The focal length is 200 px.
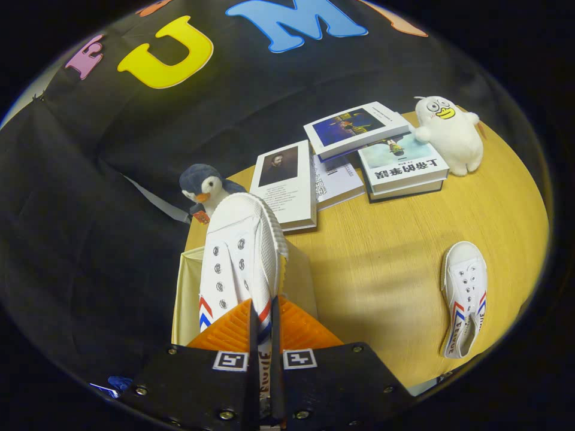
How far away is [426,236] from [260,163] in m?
0.477

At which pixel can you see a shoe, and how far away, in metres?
[241,251], 0.142 metres

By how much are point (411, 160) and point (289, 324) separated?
1.259 feet

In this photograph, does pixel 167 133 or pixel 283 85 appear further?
pixel 167 133

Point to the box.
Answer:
[185,287]

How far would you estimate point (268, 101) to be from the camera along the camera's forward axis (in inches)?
21.88

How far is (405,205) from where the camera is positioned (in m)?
0.354

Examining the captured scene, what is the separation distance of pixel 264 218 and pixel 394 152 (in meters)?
0.353

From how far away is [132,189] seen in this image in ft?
2.421

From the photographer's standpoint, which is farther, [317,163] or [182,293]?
[317,163]

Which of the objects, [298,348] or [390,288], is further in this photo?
[390,288]

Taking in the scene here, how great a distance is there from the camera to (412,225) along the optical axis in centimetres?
32.7

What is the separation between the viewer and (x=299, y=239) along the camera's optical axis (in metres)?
0.440

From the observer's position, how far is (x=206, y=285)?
0.150m

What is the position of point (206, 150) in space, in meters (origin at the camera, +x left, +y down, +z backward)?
(0.317, -0.304, -0.702)

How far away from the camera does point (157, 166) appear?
0.722 metres

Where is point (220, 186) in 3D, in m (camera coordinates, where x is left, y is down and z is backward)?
(0.159, -0.081, -0.445)

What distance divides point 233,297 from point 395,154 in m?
0.402

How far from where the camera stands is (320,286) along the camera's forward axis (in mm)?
357
